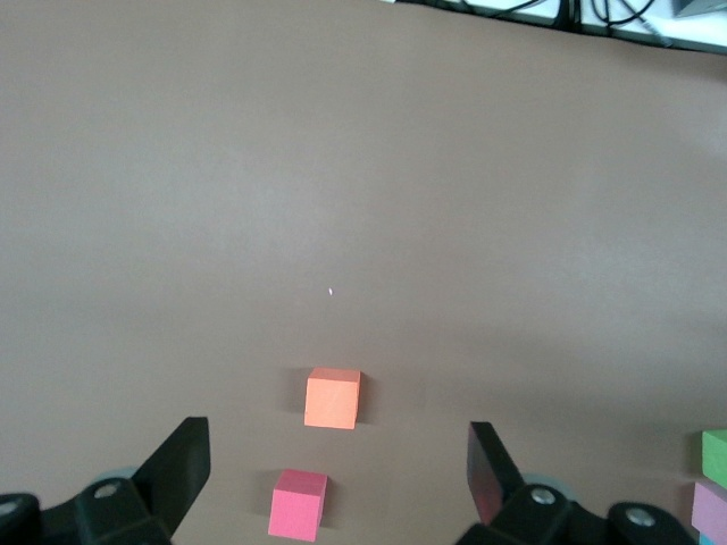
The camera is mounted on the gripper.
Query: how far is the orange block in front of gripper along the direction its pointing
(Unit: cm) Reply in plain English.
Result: Depth-wise, along the approach, the orange block lies in front of the fingers by 37.1cm.
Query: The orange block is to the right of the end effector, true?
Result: no
